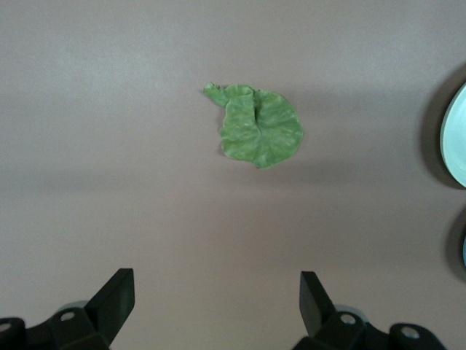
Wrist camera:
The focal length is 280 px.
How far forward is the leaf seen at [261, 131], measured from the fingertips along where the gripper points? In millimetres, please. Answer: Roughly 232 mm.
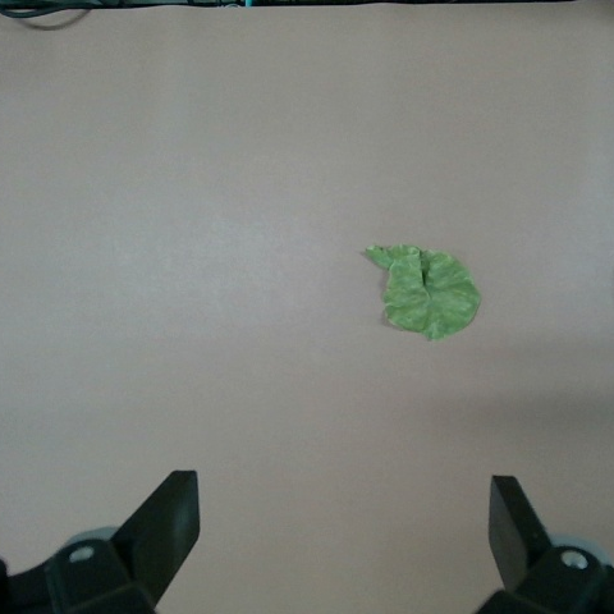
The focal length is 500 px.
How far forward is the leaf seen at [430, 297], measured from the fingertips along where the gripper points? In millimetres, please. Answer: Roughly 432 mm.
